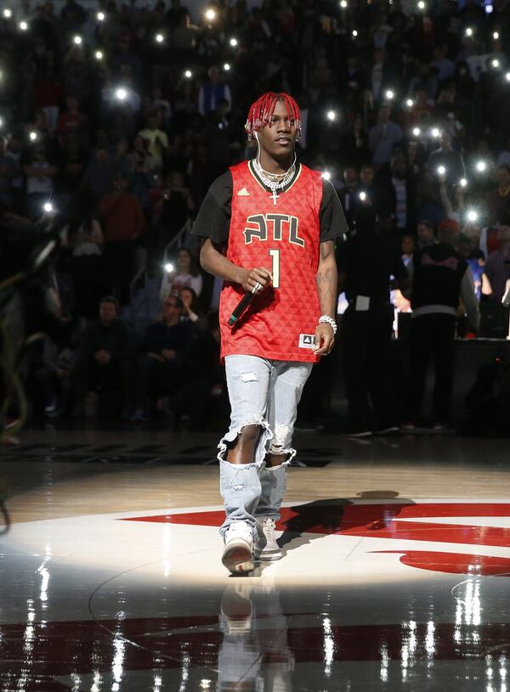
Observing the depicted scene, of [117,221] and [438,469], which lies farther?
[117,221]

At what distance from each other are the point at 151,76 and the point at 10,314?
62.3 ft

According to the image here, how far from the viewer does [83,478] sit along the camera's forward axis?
8.00 m

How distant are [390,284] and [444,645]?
801cm

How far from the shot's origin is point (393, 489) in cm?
759

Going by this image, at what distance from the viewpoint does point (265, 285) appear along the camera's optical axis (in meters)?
4.76

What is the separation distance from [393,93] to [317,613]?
46.6 feet

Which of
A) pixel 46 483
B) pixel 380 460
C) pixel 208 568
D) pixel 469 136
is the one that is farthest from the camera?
pixel 469 136

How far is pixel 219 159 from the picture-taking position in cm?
1664

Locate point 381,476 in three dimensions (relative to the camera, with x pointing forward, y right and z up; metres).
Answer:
(8.27, 0.83, -0.86)

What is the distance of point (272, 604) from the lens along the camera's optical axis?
414 cm

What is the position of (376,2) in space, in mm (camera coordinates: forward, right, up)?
(19062, 1844, 5228)

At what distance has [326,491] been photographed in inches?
293

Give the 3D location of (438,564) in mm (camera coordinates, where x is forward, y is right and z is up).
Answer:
(4926, 721, -859)

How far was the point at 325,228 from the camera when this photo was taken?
17.2 ft

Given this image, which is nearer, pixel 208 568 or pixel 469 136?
pixel 208 568

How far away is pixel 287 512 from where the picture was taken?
21.4 feet

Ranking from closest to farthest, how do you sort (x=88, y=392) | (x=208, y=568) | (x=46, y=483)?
(x=208, y=568), (x=46, y=483), (x=88, y=392)

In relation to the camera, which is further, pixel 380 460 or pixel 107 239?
pixel 107 239

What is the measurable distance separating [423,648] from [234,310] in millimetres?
1884

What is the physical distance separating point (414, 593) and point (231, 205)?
177cm

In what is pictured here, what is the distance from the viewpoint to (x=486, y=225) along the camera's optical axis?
14.7 metres

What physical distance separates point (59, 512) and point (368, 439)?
16.4 ft
